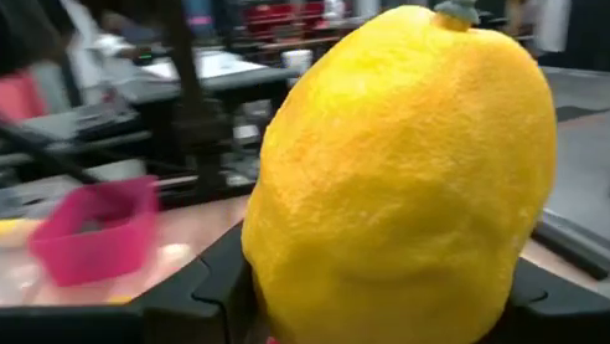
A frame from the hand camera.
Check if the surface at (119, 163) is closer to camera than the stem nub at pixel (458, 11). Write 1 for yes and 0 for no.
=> 0
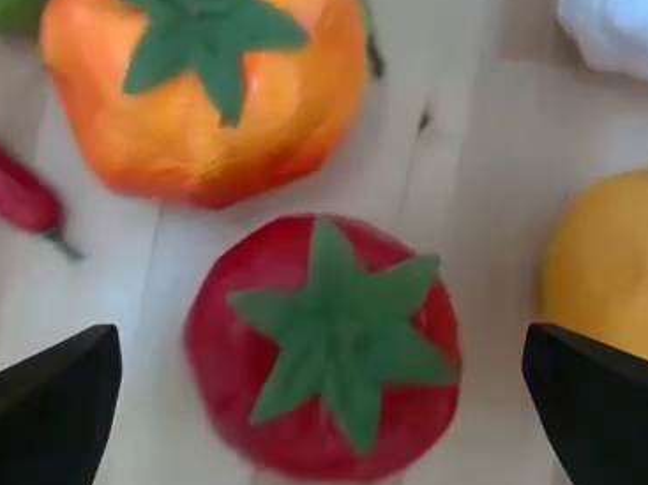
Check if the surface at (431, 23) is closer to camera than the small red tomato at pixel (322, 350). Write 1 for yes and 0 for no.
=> 0
